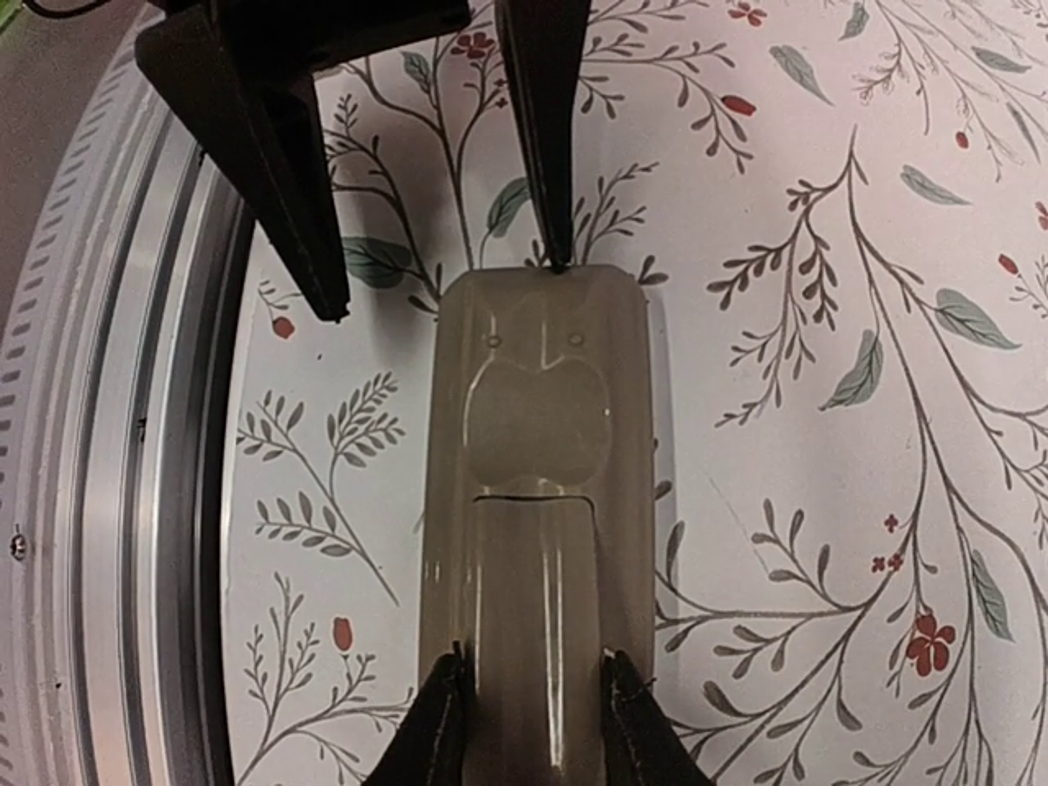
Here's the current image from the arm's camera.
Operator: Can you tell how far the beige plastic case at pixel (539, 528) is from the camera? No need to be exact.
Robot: 10 centimeters.
